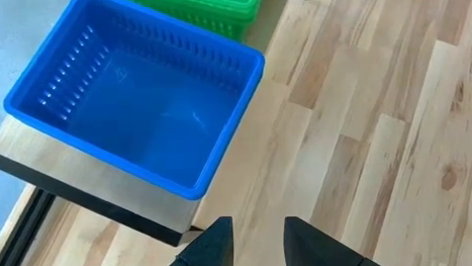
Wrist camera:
> Identify whether the end effector should move up or down in the wrist image to point at the blue basket near (135,97).
up
> My fingers vs the blue basket near (135,97): how far apart, left to right, in inches? Digits only. Positive means left.
+3.8
> Please report the distance between the lens and the blue basket near (135,97). Use inches. Digits only.
11.3
